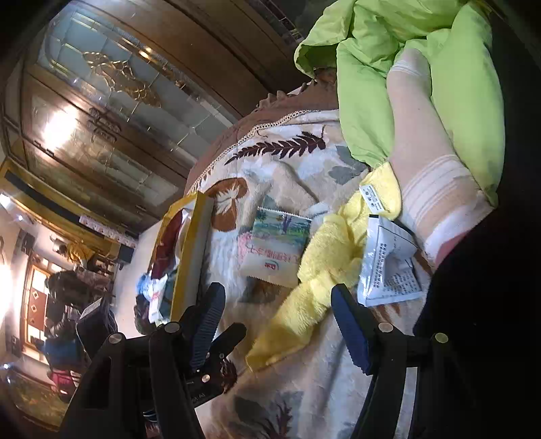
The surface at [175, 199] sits 160.9 centimeters from the camera.
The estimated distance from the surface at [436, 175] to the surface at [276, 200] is 21.0 centimeters.
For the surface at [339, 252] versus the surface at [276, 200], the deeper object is the surface at [276, 200].
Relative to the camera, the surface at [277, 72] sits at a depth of 66.7 centimeters.
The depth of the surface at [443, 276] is 11.3 centimeters.
